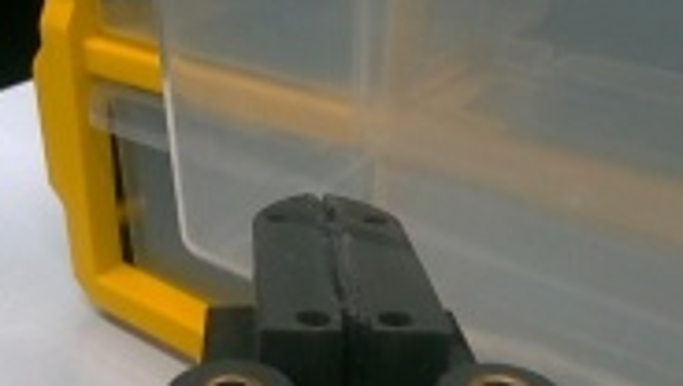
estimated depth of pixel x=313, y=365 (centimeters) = 8.3
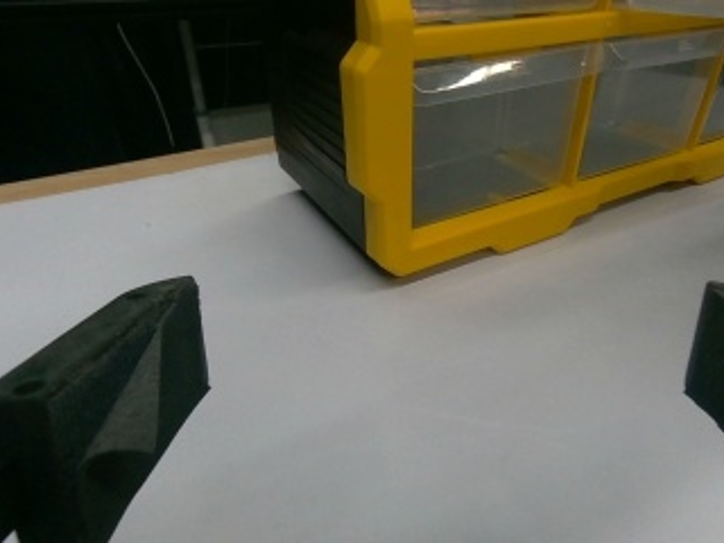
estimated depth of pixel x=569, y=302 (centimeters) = 24.3
